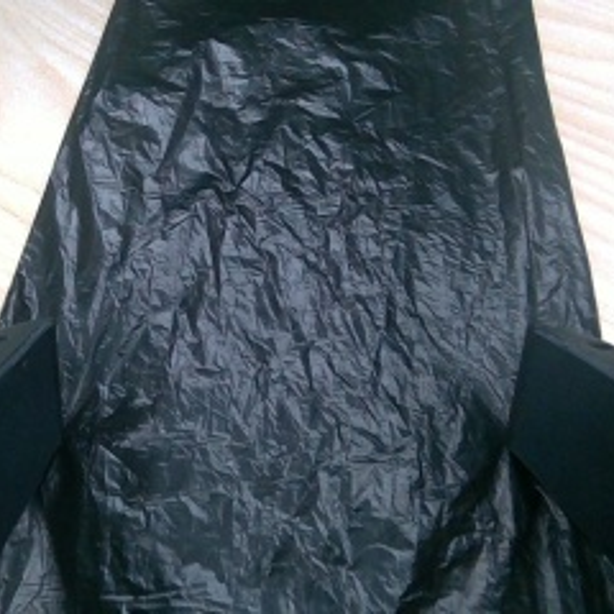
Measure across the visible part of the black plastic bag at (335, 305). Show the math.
Actual size: about 12.1 cm
Opposite edges: (6, 305), (592, 305)
Apparent size = 592 - 6 = 586 px
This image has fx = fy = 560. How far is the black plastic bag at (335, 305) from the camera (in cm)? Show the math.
Depth = focal length * actual size / apparent size = 560 * 12.1 / 586 = 11.6 cm
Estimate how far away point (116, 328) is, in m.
0.11
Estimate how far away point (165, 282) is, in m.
0.12
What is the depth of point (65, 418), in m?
0.11
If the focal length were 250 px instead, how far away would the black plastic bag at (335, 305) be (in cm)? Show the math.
Depth = focal length * actual size / apparent size = 250 * 12.1 / 586 = 5.2 cm
